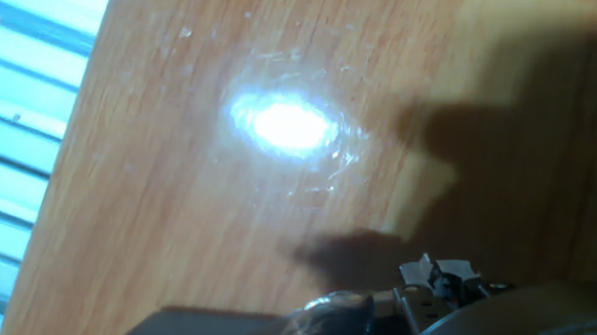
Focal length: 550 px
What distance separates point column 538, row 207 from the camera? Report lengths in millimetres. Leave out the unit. 267
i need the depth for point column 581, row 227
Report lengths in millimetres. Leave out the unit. 266
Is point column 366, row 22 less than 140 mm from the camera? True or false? false
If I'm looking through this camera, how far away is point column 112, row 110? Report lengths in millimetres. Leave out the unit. 281
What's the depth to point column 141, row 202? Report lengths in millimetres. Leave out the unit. 283
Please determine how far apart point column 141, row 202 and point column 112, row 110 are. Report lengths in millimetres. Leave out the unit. 48
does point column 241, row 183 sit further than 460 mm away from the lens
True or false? false
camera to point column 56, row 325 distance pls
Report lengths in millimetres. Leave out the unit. 290
